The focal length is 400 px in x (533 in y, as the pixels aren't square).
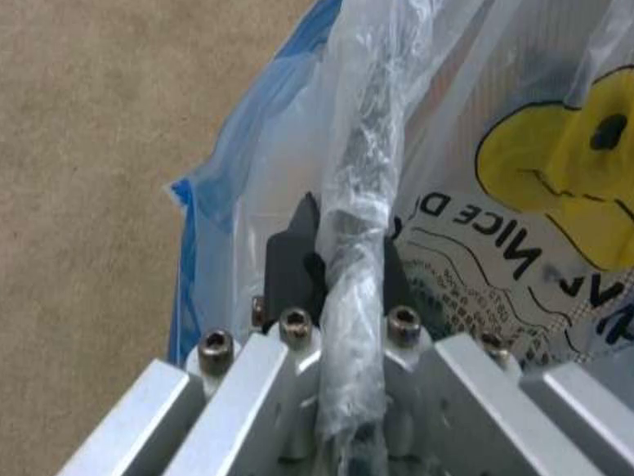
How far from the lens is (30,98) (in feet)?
1.551

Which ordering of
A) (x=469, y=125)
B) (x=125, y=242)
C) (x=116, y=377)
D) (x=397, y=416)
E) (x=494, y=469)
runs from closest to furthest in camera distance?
1. (x=494, y=469)
2. (x=397, y=416)
3. (x=469, y=125)
4. (x=116, y=377)
5. (x=125, y=242)

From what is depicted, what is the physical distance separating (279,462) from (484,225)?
0.606 ft

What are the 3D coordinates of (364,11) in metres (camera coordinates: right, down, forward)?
(0.015, -0.054, 0.126)

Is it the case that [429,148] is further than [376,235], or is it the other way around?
[429,148]

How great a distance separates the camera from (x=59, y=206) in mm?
444

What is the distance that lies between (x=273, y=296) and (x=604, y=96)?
6.29 inches

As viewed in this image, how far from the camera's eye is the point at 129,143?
503mm

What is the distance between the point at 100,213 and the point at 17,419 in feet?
0.611

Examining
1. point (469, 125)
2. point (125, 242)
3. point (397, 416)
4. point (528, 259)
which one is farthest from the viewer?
point (125, 242)

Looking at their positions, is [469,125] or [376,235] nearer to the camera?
[376,235]

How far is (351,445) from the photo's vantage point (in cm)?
9.4

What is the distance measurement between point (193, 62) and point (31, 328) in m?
0.352

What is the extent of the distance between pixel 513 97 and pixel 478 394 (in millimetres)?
135

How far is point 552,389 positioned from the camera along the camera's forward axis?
0.082m

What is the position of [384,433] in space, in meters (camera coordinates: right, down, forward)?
(0.017, 0.037, 0.101)

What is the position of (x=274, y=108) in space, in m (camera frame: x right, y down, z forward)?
(-0.021, -0.048, 0.192)

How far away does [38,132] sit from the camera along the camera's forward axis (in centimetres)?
46.2

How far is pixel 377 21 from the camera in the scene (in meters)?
0.123

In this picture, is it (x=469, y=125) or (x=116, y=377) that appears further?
(x=116, y=377)

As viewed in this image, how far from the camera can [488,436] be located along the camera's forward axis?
76mm

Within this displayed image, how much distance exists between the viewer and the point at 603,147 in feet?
0.621

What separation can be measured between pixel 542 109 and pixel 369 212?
11.7 centimetres
